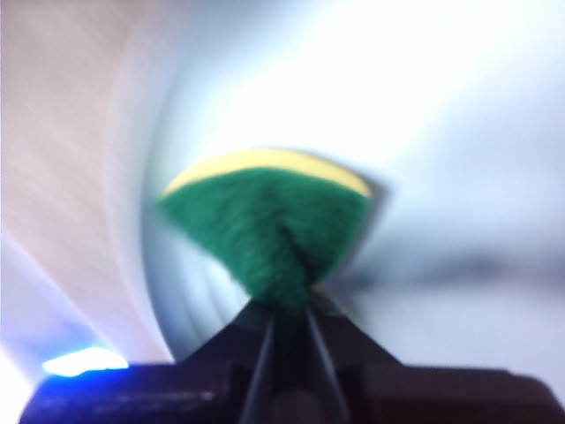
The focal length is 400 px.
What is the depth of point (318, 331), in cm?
9.4
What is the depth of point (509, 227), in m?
0.160
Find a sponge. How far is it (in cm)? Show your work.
Location: (279, 214)
Edge pixels: (208, 159), (337, 263)
Apparent span = sqrt((337 - 208)**2 + (263 - 159)**2) = 166 px
True span ~ 6.5 cm
Distance = focal length * true span / apparent span = 400 * 6.5 / 166 = 15.7 cm
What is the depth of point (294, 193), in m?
0.149
